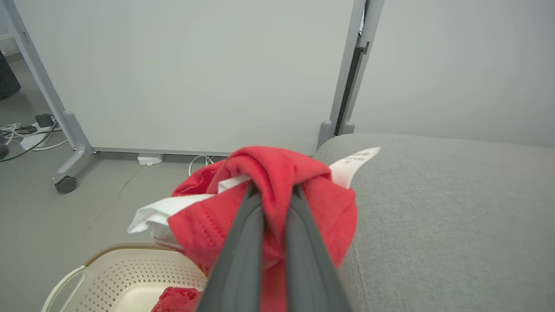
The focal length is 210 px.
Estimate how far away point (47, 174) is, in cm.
79.8
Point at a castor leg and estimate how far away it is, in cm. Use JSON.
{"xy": [65, 182], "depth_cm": 71.5}
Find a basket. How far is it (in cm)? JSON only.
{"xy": [117, 268], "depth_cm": 44.9}
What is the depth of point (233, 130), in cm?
77.1
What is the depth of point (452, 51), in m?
0.58
